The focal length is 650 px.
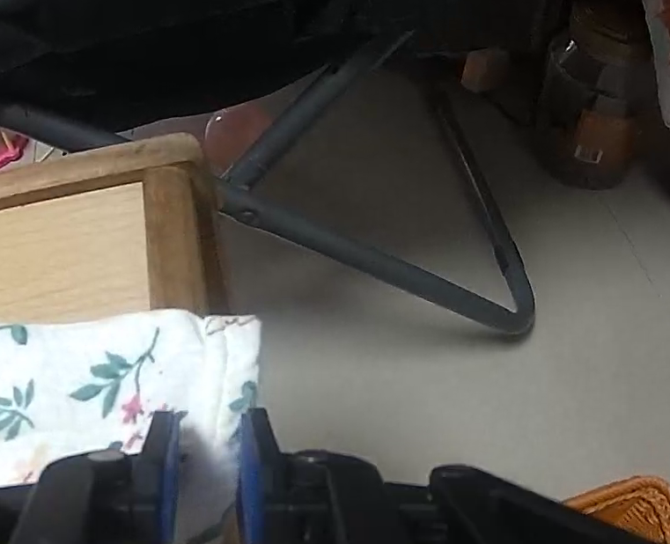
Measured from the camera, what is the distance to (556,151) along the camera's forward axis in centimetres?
87.6

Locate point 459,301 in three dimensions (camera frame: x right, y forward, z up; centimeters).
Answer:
(12.3, 64.1, -2.9)

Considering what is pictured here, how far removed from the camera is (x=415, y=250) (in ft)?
2.682

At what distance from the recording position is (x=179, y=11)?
0.358 meters

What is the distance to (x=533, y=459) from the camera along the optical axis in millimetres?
650

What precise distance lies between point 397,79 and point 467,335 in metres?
0.489

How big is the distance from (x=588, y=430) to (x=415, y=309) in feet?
0.806

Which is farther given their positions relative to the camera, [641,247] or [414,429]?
[641,247]

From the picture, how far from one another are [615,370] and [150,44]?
0.613m

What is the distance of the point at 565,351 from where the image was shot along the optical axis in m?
0.728

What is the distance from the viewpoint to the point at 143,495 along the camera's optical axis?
3.47 inches

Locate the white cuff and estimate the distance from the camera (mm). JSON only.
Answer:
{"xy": [214, 457], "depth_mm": 145}

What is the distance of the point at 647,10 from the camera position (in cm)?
68.5

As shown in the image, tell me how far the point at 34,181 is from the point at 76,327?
0.247ft

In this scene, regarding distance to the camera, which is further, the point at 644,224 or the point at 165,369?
the point at 644,224

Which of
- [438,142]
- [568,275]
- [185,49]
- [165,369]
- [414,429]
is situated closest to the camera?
[165,369]

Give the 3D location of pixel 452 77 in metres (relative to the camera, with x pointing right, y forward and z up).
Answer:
(0.200, 1.030, 0.314)

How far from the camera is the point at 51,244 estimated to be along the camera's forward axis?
0.224 meters

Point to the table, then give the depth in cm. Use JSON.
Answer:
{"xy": [11, 246], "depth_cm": 22.4}

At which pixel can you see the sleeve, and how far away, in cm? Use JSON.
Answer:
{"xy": [64, 378], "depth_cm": 18.4}
